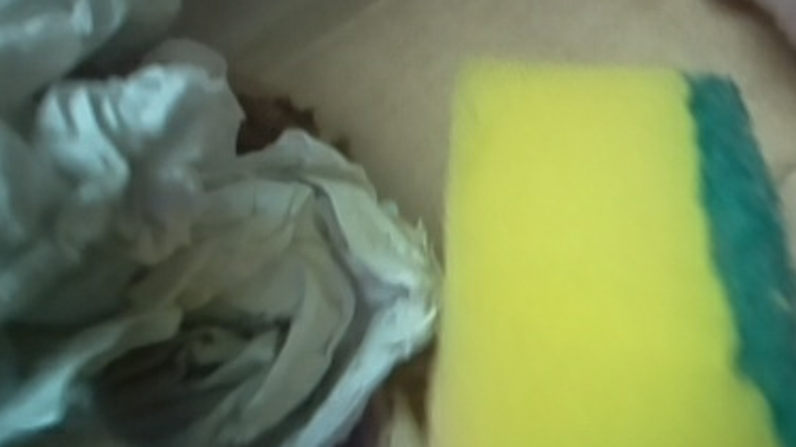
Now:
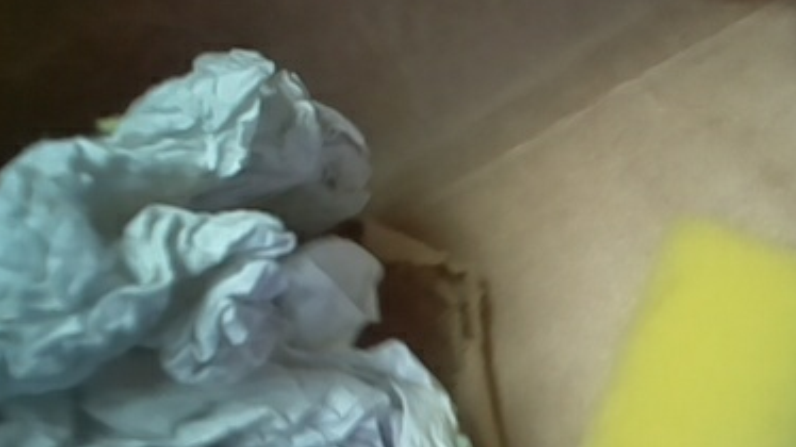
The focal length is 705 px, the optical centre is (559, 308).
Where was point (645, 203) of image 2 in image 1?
[514, 38]
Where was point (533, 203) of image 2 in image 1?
[396, 51]
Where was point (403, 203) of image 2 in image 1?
[260, 66]
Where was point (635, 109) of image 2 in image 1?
out of view
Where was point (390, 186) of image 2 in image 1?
[247, 51]
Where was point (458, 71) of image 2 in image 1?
out of view
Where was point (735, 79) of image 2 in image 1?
out of view
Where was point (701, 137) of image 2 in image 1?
out of view
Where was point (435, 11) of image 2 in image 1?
out of view
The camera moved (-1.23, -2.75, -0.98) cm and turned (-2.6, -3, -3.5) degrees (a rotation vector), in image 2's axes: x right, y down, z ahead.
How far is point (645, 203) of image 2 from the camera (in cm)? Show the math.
Same point in image 1: (514, 38)
Lens distortion: small
With the camera's turn undone = (514, 38) rotated by (2.6, 3, 3.5) degrees = (568, 0)
Parallax in y = 0 − 203 = -203 px
Pixels from centre = 0 − 308 = -308 px
Depth = (focal length × move down − pixels from centre × move ahead) ÷ parallax = (705 × (-2.75) − (-308) × (-0.98)) ÷ (-203) = (-1938.75 − 301.84) ÷ (-203) = -2240.59 ÷ (-203) = 11.0 cm
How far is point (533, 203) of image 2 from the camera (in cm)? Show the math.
Same point in image 1: (396, 51)
Lens distortion: small
With the camera's turn undone = (396, 51) rotated by (2.6, 3, 3.5) degrees = (449, 8)
Parallax in y = 8 − 203 = -195 px
Pixels from centre = 8 − 308 = -300 px
Depth = (focal length × move down − pixels from centre × move ahead) ÷ parallax = (705 × (-2.75) − (-300) × (-0.98)) ÷ (-195) = (-1938.75 − 294) ÷ (-195) = -2232.75 ÷ (-195) = 11.4 cm
